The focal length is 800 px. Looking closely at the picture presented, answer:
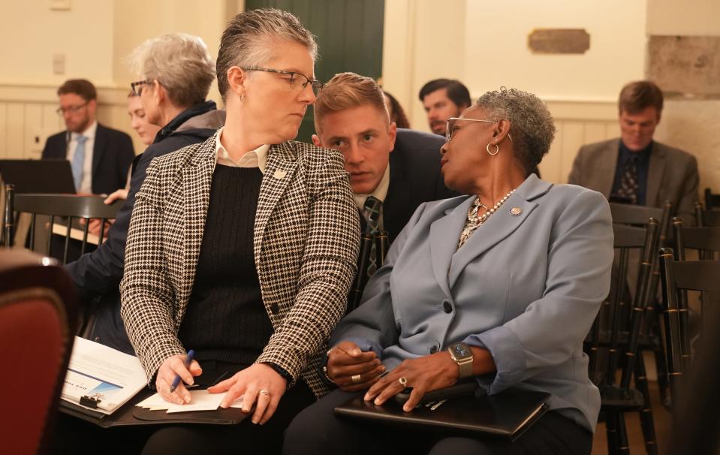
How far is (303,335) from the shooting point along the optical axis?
5.84 feet

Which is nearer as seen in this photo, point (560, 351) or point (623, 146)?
point (560, 351)

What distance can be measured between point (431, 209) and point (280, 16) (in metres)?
0.62

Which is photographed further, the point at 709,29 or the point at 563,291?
the point at 709,29

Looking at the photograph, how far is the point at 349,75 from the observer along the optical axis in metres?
2.37

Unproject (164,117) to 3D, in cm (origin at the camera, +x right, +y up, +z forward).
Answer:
(-68, 38, 279)

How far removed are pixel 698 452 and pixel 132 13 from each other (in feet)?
20.8

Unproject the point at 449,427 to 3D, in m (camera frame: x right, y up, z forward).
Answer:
(0.17, -0.37, 1.50)

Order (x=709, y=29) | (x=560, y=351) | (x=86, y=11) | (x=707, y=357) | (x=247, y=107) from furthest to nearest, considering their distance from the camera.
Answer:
1. (x=86, y=11)
2. (x=709, y=29)
3. (x=247, y=107)
4. (x=560, y=351)
5. (x=707, y=357)

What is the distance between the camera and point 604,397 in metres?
2.33

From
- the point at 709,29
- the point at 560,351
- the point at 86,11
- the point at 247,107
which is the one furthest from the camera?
the point at 86,11

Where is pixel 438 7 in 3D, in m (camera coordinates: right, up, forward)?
(0.58, 1.61, 5.86)

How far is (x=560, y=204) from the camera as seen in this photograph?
184 cm

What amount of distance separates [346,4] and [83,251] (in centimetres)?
411

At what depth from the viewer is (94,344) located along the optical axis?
1919 millimetres

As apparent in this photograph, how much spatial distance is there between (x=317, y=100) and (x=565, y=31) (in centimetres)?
341

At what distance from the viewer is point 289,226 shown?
6.24 ft

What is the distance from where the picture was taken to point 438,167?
2451 mm

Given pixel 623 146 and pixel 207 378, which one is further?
pixel 623 146

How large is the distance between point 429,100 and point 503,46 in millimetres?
808

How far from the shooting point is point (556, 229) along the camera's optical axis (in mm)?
1812

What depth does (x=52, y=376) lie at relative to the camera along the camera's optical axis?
27.0 inches

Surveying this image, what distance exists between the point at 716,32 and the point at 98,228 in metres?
3.33
